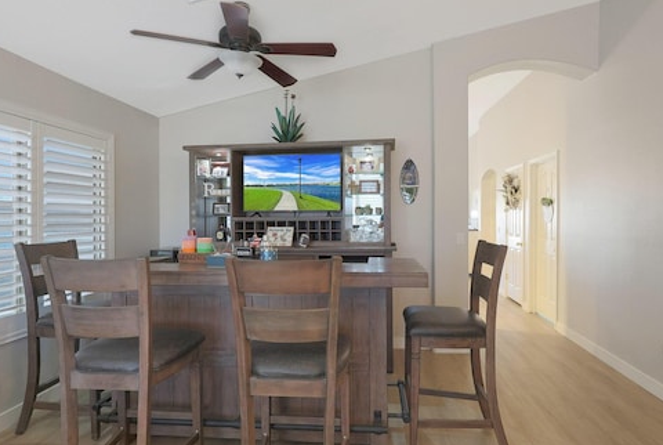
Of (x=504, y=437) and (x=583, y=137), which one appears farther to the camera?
(x=583, y=137)

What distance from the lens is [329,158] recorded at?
3.95 metres

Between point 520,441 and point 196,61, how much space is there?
362 centimetres

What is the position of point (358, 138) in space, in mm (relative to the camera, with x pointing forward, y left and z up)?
(4108, -293, 908)

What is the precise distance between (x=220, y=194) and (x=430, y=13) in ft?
8.98

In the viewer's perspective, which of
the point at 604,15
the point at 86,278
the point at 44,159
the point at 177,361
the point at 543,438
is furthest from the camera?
the point at 604,15

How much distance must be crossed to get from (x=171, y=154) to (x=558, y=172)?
446cm

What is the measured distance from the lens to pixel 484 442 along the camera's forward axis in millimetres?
2231

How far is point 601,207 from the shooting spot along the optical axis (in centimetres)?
355

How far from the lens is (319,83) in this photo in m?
4.16

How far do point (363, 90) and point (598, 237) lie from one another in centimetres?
273

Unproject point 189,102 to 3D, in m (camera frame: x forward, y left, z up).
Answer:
(4.19, 1.56, 1.32)

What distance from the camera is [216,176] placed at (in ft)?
13.7

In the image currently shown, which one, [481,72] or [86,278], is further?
[481,72]

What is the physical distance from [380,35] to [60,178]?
297 cm

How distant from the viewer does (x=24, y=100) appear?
263 centimetres

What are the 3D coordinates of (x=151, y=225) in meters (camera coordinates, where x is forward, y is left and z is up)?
(4.22, 1.99, -0.03)

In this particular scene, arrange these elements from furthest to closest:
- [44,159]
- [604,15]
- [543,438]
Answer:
[604,15], [44,159], [543,438]

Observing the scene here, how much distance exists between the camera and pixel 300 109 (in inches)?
165

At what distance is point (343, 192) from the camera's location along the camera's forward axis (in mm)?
3936

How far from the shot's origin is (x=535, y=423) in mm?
2419

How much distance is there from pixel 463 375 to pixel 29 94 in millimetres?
3922

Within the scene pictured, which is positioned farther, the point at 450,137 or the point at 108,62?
the point at 450,137
